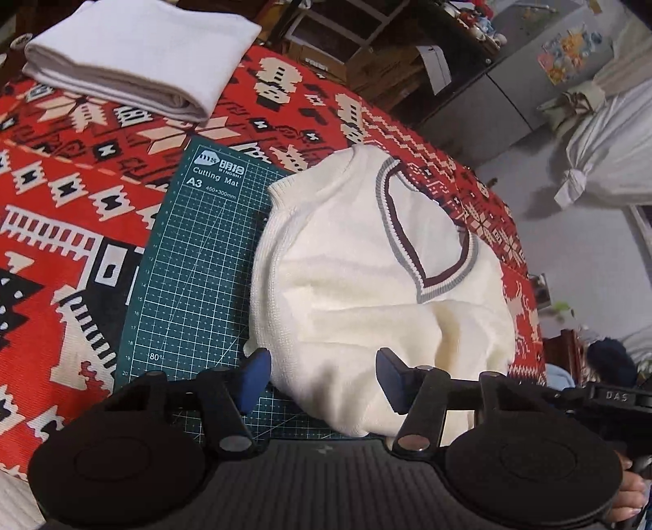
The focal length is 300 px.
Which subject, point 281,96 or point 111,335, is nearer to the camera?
point 111,335

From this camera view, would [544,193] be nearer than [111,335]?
No

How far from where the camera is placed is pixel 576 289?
1.058 m

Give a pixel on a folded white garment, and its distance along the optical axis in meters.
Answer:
(138, 56), 0.188 meters

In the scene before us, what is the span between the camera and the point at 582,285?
103.1 centimetres

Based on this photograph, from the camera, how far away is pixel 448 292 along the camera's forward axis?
35.2cm

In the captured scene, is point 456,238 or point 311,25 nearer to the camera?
point 456,238

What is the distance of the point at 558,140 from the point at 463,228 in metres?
1.542

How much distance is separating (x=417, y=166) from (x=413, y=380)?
42.9 cm

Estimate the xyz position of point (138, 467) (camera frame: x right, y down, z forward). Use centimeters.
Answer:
(-3.9, 3.8, 4.6)

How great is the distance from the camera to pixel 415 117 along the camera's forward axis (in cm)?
151.3

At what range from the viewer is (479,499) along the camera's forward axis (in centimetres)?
4.1

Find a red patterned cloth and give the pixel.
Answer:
[61,203]

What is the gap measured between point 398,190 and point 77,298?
371 mm

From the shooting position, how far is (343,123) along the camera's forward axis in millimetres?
384

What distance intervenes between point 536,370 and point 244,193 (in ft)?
1.913

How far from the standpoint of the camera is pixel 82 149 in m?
0.174

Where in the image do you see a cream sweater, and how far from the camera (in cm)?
(366, 294), 27.3 cm

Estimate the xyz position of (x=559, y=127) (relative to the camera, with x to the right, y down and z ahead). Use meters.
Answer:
(1.235, -0.834, 1.094)

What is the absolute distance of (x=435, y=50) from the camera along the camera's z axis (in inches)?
43.99

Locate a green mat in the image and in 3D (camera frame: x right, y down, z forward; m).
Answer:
(195,261), at (-0.095, -0.017, 0.207)
